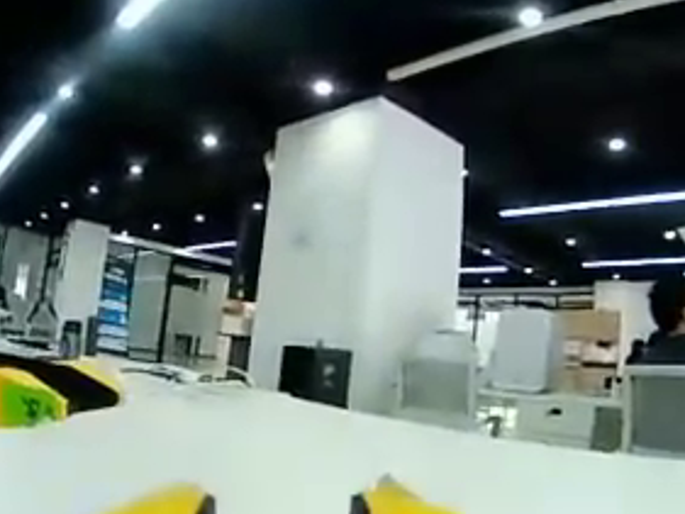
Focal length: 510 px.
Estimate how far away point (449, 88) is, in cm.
330.4
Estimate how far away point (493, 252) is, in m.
5.097
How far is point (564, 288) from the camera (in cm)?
505.8
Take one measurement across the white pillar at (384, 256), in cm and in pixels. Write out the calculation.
True span ≈ 133.3 cm
Opposite edges: (265, 242), (456, 265)
Span in pixels = √((456 − 265)² + (265 − 242)²) = 192 px
